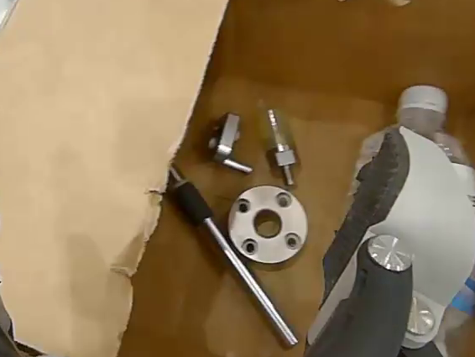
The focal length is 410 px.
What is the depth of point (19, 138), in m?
0.210
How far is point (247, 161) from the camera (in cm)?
33.2
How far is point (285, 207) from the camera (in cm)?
30.2
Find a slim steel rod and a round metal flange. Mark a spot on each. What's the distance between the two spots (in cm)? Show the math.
Slim steel rod: at (237, 265), depth ~ 29.3 cm
Round metal flange: at (268, 225), depth ~ 31.0 cm
Gap across the image ~ 3.5 cm
Depth gap = 31.0 - 29.3 = 1.7 cm
Total distance = sqrt(gap across the image**2 + depth gap**2) = sqrt(3.5**2 + 1.7**2) = 3.9 cm
